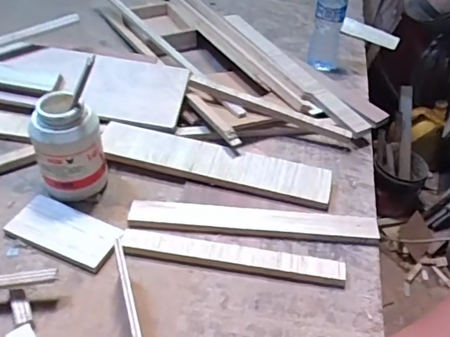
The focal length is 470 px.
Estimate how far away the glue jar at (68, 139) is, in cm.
71.0
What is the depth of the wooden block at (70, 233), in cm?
68.2
